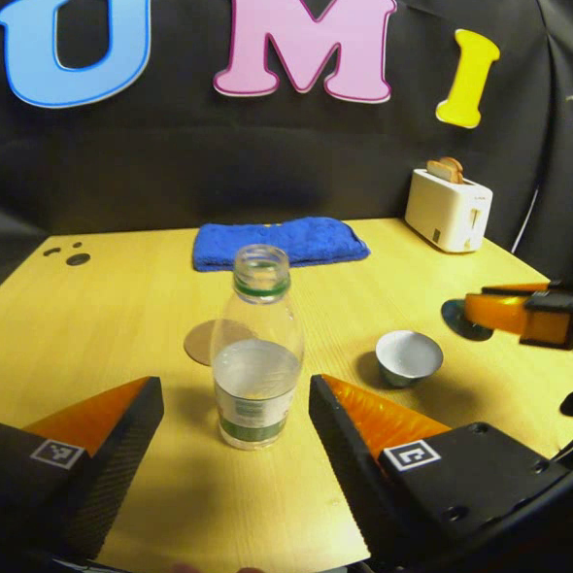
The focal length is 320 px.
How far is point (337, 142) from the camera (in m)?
0.60
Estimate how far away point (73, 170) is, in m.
0.54
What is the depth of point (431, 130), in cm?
60.0
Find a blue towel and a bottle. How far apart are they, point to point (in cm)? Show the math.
Blue towel: at (319, 241), depth ≈ 58.6 cm
Bottle: at (258, 353), depth ≈ 16.3 cm
Gap across the image ≈ 14.9 cm
Depth gap = 58.6 - 16.3 = 42.3 cm
Straight-line distance = √(gap across the image² + depth gap²) = √(14.9² + 42.3²) = 44.8 cm
